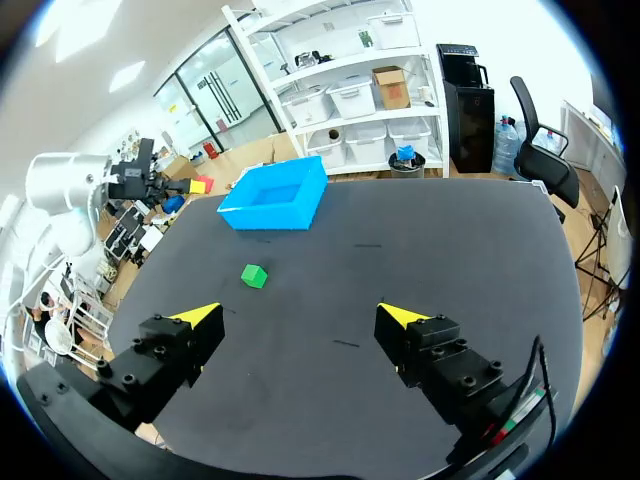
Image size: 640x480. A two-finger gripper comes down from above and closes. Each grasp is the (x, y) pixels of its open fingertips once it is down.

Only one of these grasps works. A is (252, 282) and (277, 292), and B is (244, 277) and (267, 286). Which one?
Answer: B

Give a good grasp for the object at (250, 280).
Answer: [[238, 291], [277, 267]]

